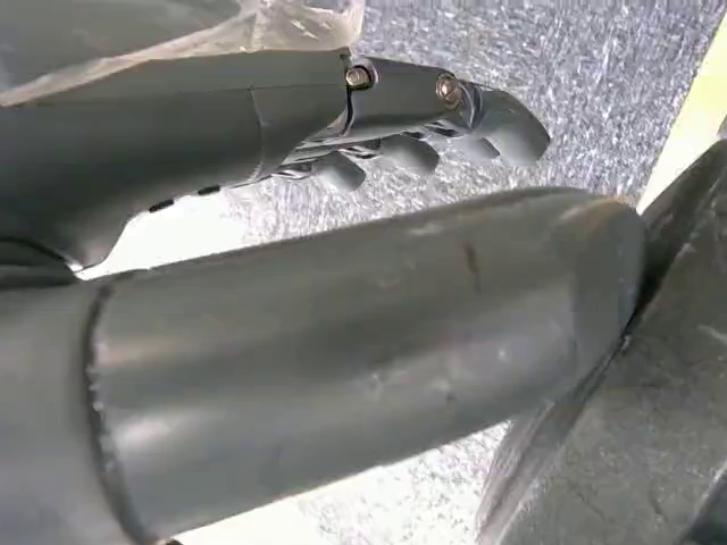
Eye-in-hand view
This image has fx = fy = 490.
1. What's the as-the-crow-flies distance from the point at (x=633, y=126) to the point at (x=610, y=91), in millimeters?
48 mm
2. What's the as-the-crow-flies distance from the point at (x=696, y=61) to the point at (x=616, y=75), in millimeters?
80 mm
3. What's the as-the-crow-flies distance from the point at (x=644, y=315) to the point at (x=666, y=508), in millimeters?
22 mm
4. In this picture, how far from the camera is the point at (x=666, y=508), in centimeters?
5.0 cm
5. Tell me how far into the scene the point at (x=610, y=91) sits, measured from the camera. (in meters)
0.525 m
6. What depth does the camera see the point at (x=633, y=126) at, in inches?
20.5 in
